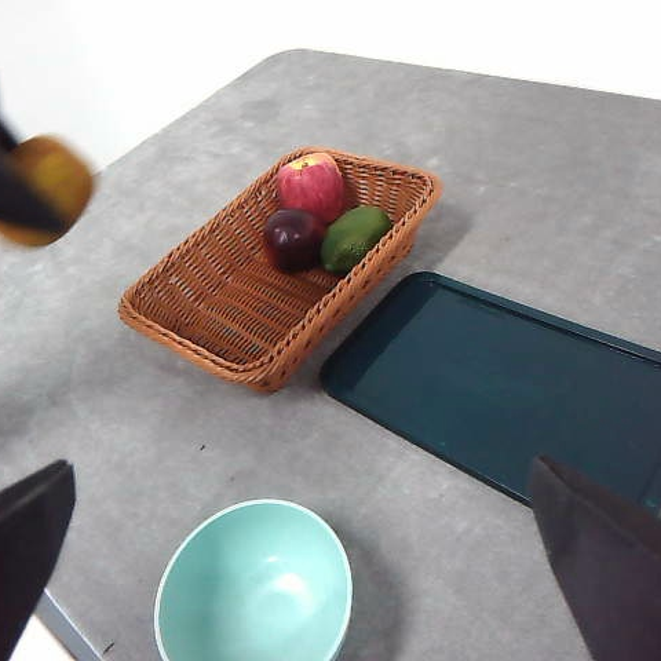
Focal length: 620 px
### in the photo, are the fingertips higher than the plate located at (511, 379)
no

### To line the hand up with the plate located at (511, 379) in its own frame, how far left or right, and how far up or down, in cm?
16.5 to the right and 14.2 down

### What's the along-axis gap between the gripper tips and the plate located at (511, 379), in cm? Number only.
33.7

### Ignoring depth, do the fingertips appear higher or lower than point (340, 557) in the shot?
higher

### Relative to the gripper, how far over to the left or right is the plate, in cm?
16.5 to the right

